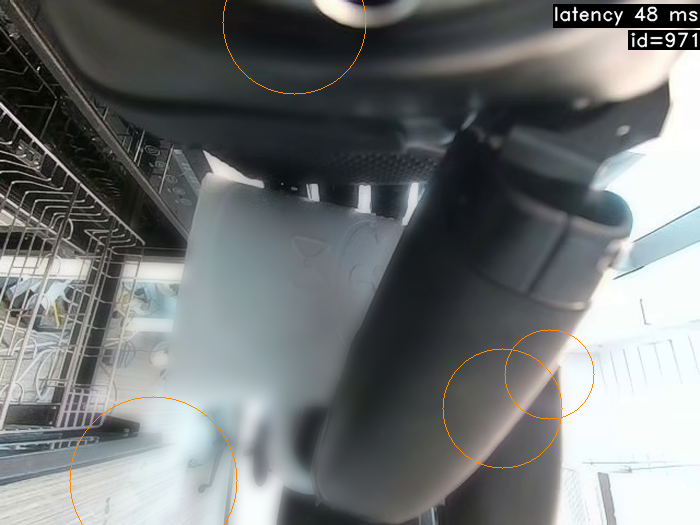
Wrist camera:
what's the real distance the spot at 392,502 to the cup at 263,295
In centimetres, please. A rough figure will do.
5
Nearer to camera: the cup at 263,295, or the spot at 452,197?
spot at 452,197
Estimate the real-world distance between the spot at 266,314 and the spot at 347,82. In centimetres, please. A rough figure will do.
5
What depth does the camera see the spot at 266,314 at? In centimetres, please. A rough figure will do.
8
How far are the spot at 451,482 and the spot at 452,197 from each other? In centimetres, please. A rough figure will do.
5
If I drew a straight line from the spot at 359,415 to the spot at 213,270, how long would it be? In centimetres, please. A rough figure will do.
5
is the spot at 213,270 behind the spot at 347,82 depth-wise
Yep.
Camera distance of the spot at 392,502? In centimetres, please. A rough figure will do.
6
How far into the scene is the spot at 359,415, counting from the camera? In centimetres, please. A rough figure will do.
6
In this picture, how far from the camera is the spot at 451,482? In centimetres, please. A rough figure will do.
6
